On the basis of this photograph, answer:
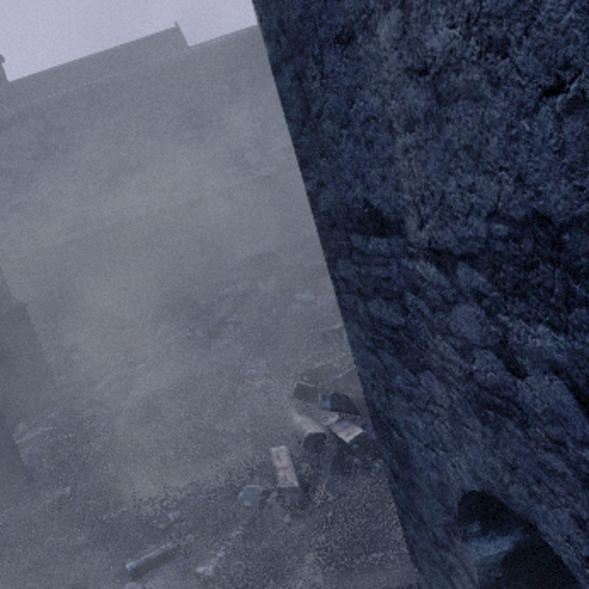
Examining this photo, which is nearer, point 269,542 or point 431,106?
point 431,106

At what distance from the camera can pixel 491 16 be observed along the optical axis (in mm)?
1548

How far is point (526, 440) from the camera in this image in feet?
7.05

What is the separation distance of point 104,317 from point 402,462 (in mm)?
15022

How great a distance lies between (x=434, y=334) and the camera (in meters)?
2.57

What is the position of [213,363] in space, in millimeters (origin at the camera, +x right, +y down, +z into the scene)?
(-1673, 1384, 10792)

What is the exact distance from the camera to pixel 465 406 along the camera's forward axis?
99.6 inches

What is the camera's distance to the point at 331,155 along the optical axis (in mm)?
3009

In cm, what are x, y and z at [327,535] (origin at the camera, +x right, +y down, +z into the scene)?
(26, 214, 497)

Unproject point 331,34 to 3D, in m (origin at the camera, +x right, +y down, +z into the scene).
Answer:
(0.14, -1.16, 2.49)

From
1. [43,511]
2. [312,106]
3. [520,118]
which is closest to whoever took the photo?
[520,118]

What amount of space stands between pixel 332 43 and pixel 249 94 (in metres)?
21.7

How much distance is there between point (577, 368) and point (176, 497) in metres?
5.43

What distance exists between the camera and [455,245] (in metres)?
2.13

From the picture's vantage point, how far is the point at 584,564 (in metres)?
2.08

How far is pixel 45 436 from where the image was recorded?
28.9 ft

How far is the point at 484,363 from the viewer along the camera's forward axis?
2241 millimetres

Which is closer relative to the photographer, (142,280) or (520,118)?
(520,118)

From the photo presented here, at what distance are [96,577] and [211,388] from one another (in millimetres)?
3503

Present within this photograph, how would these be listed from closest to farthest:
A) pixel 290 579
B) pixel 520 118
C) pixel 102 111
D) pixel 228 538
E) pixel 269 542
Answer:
pixel 520 118 → pixel 290 579 → pixel 269 542 → pixel 228 538 → pixel 102 111

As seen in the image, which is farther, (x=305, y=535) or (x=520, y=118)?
(x=305, y=535)

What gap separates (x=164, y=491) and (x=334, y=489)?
6.75ft

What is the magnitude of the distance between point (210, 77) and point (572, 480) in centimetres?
2434
